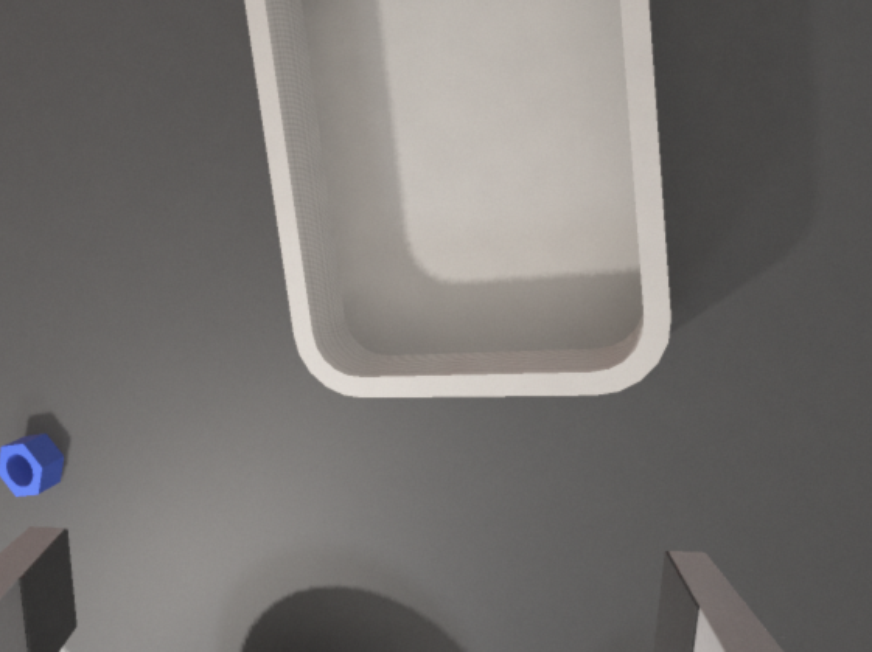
What does the arm have to do, in the gripper's frame, to bring its fingertips to the tray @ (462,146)? Measure in centimetres. Use a full sentence. Along the gripper's own axes, the tray is offset from the fingertips by 2 cm to the right, 8 cm up and 14 cm forward.
How big is the gap between the gripper tips and the nut? Measure in centimetres. Use a full sentence. The gap between the jaw tips and the nut is about 26 cm.
Estimate the distance between the fingertips and point (802,163). Measure in centimetres. Use a full sentence. The straight-line distance between the gripper tips and point (802,163) is 18 cm.
